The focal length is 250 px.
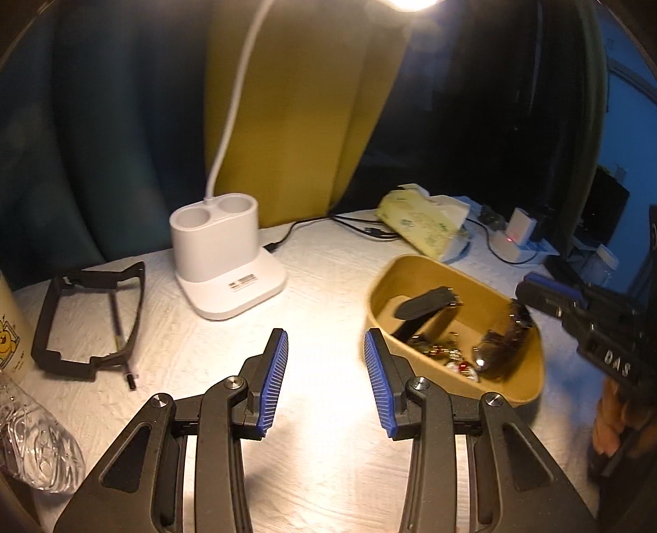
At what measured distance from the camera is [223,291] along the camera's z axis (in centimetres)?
22.2

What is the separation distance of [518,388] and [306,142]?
13.08 inches

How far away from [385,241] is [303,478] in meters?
0.308

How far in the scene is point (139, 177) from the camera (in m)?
0.199

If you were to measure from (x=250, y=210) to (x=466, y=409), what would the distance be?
0.748 ft

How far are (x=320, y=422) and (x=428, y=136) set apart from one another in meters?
0.512

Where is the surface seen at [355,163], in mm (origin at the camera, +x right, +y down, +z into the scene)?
(39, -151, 350)

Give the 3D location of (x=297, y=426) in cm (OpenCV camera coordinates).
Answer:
(-2.1, 10.9, 14.9)

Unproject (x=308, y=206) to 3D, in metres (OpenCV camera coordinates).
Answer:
(-0.029, -0.084, 0.350)

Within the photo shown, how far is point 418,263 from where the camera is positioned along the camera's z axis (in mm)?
237

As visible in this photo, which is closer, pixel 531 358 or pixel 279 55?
pixel 531 358

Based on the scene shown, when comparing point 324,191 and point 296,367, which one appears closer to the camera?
point 296,367

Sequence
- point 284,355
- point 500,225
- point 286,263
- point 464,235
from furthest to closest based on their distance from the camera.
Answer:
point 500,225, point 464,235, point 286,263, point 284,355

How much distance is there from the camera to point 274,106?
0.225 m

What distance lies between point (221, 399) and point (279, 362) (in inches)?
1.29

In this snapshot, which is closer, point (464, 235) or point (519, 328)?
point (519, 328)

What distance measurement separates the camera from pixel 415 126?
1.356ft

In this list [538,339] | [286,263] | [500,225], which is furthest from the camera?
[500,225]

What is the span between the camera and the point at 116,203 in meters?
0.200

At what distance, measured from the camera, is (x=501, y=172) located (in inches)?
29.02

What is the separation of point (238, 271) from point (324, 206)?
17.6 cm

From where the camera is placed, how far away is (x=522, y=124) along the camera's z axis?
618 millimetres

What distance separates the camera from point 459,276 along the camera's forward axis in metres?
0.224
